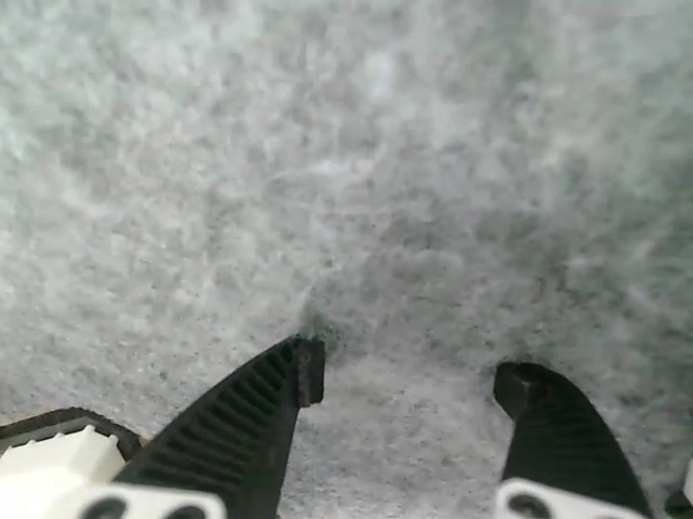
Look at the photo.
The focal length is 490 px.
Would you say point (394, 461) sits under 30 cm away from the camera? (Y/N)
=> Y
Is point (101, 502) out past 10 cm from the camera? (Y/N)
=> N
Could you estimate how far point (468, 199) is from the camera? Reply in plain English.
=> Relative to the camera, point (468, 199) sits at a depth of 8.6 cm.
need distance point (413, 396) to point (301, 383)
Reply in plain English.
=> The distance from point (413, 396) to point (301, 383) is 3.0 cm.
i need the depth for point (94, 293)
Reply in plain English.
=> Point (94, 293) has a depth from the camera of 12.3 cm.
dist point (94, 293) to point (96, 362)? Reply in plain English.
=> The actual distance between point (94, 293) and point (96, 362) is close to 3.0 cm.
